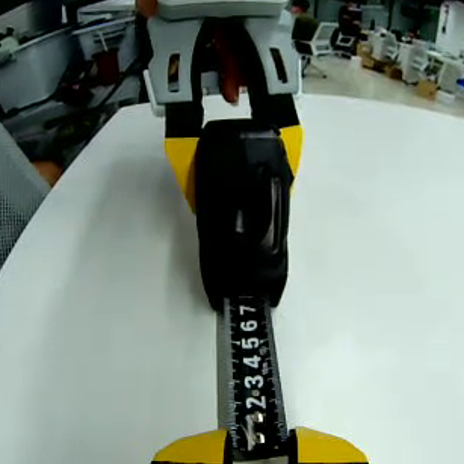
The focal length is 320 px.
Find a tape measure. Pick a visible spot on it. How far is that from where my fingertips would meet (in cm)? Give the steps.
Where the fingertips would meet: at (270, 416), depth ≈ 12.5 cm
Tape measure: at (254, 422), depth ≈ 11.7 cm
Ahead = object depth - fingertip depth = 11.7 - 12.5 = -0.8 cm
Right of the fingertips ≈ -0.6 cm
Down from the fingertips ≈ -0.1 cm
Straight-line distance = sqrt(ahead^2 + right^2 + down^2) = sqrt((-0.8)^2 + (-0.6)^2 + (-0.1)^2) = 1.0 cm
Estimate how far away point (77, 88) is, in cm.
79.1
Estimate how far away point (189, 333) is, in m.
0.160
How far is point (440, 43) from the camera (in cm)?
333.3
